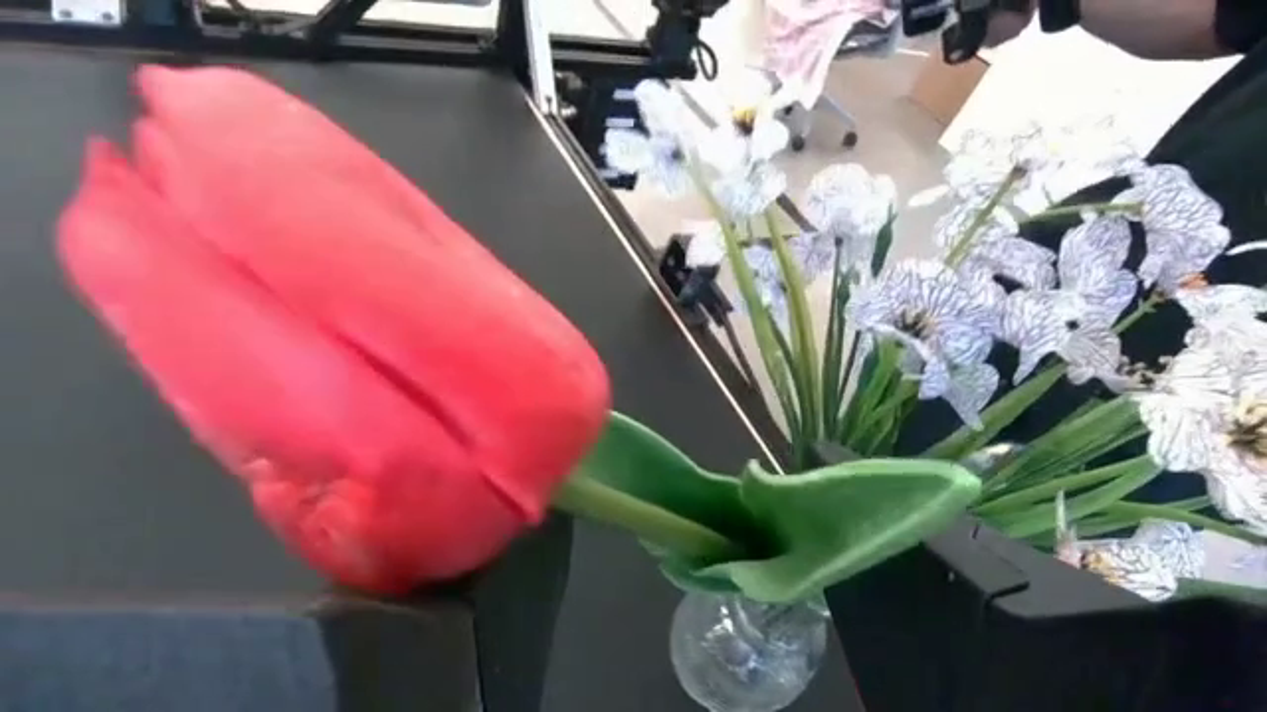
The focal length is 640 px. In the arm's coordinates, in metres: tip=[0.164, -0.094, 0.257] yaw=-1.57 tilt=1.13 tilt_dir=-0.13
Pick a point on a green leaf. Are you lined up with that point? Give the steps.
Green leaf: pixel (852, 519)
Where the gripper would land, going straight down: below the image
Offset right in the image ≈ 0.010 m
Offset up in the image ≈ -0.022 m (as if seen from straight overhead; perspective puts the point's pixel above the landing spot)
Image right, in the arm's axes = (cos(yaw), sin(yaw)) = (cos(-1.57), sin(-1.57)) = (0.001, -1.000)
Image up, in the arm's axes = (-sin(yaw), cos(yaw)) = (1.000, 0.001)
Move = offset right × image right + offset up × image up = 0.010 × (0.001, -1.000) + (-0.022) × (1.000, 0.001) = (-0.022, -0.010) m
Target = tip + move = (0.164, -0.094) + (-0.022, -0.010) = (0.142, -0.104) m
Distance to move = √((-0.022)² + (-0.010)²) = 0.024 m
Lined up (within 0.02 m)? 0.024 ≥ 0.02, so no
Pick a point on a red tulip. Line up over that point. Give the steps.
Red tulip: pixel (339, 339)
Where the gripper would land, going straight down: below the image
Offset right in the image ≈ -0.048 m
Offset up in the image ≈ -0.020 m (as if seen from straight overhead; perspective puts the point's pixel above the landing spot)
Image right, in the arm's axes = (cos(yaw), sin(yaw)) = (cos(-1.57), sin(-1.57)) = (0.001, -1.000)
Image up, in the arm's axes = (-sin(yaw), cos(yaw)) = (1.000, 0.001)
Move = offset right × image right + offset up × image up = -0.048 × (0.001, -1.000) + (-0.020) × (1.000, 0.001) = (-0.020, 0.048) m
Target = tip + move = (0.164, -0.094) + (-0.020, 0.048) = (0.144, -0.046) m
Distance to move = √((-0.020)² + 0.048²) = 0.052 m
Lined up already (within 0.02 m)? 0.052 ≥ 0.02, so no
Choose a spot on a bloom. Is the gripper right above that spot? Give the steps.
Bloom: pixel (396, 356)
Where the gripper would land, going straight down: below the image
Offset right in the image ≈ -0.043 m
Offset up in the image ≈ -0.021 m (as if seen from straight overhead; perspective puts the point's pixel above the landing spot)
Image right, in the arm's axes = (cos(yaw), sin(yaw)) = (cos(-1.57), sin(-1.57)) = (0.001, -1.000)
Image up, in the arm's axes = (-sin(yaw), cos(yaw)) = (1.000, 0.001)
Move = offset right × image right + offset up × image up = -0.043 × (0.001, -1.000) + (-0.021) × (1.000, 0.001) = (-0.021, 0.043) m
Target = tip + move = (0.164, -0.094) + (-0.021, 0.043) = (0.143, -0.051) m
Distance to move = √((-0.021)² + 0.043²) = 0.048 m
Lined up (within 0.02 m)? 0.048 ≥ 0.02, so no
